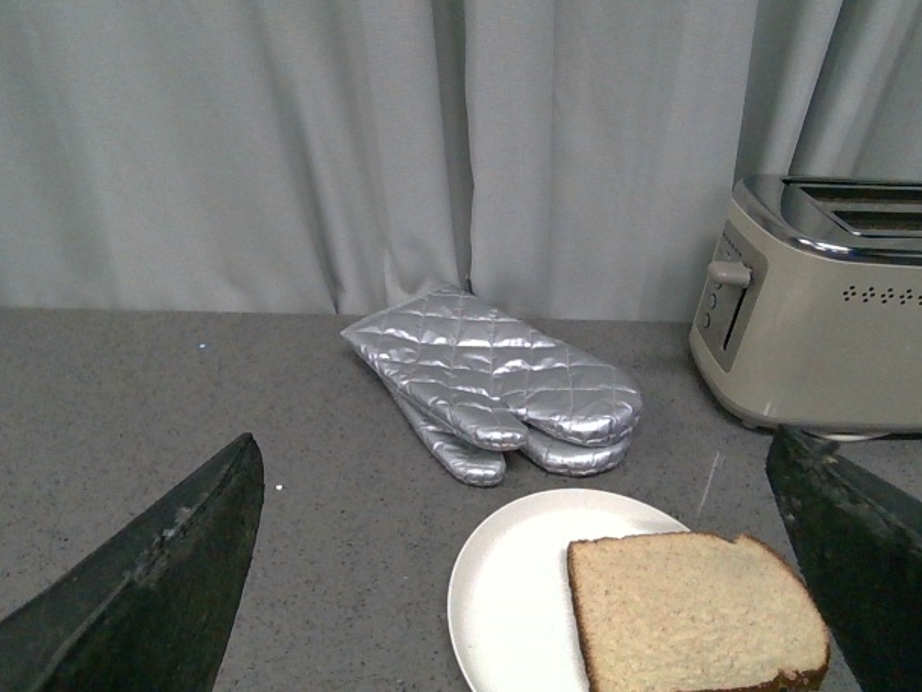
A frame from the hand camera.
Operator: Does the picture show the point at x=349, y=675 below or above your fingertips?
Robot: Below.
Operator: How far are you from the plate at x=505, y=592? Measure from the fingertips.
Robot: 33.0cm.
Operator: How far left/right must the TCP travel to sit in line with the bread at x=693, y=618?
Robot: Right: 13.3cm.
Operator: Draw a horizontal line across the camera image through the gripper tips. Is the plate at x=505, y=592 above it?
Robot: No.
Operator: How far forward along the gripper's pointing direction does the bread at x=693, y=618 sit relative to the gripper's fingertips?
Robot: 14.5cm.
